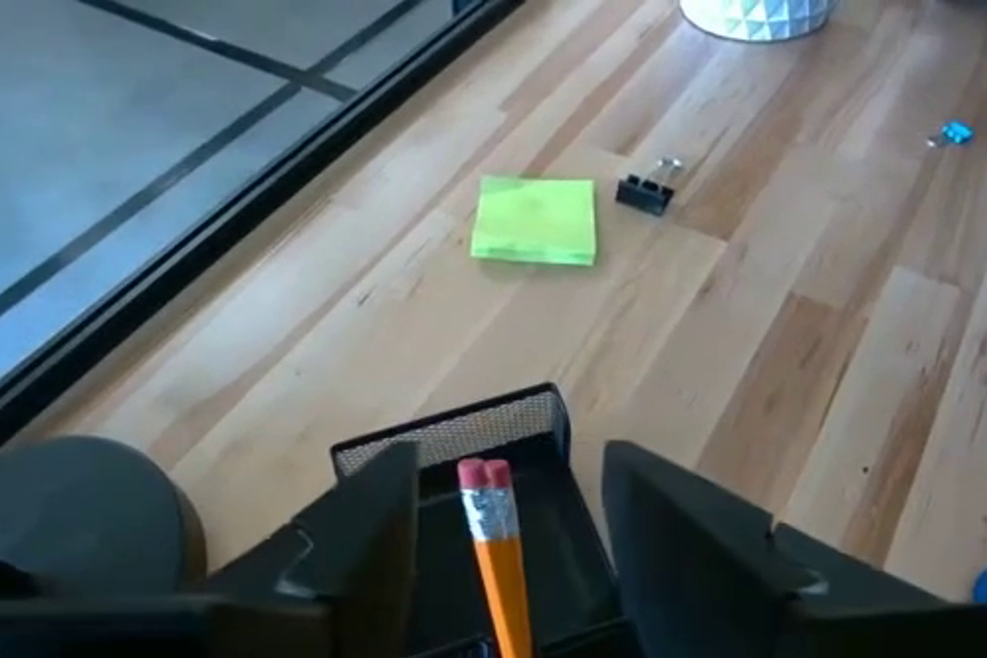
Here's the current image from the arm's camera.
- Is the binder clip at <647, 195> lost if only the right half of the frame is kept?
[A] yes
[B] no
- B
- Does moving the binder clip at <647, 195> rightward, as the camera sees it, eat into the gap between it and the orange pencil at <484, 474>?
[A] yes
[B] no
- B
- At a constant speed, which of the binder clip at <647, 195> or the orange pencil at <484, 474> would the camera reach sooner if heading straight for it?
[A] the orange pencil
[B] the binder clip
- A
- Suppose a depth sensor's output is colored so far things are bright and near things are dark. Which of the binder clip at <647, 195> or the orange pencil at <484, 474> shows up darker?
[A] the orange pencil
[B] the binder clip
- A
